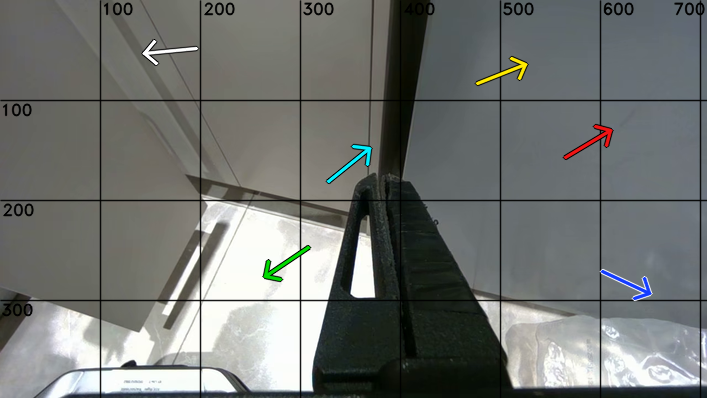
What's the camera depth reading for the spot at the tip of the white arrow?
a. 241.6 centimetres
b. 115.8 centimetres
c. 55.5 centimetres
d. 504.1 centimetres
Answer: c.
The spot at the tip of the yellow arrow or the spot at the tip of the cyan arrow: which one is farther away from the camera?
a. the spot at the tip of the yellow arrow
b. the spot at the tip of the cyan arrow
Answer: b.
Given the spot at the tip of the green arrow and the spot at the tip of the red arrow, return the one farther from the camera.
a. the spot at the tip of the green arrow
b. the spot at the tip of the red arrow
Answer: a.
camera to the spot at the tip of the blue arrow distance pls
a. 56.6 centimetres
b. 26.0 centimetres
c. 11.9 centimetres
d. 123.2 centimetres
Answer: a.
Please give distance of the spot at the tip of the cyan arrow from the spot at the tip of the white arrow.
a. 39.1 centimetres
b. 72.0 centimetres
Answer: a.
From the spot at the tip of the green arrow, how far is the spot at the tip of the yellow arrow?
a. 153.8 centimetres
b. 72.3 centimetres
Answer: b.
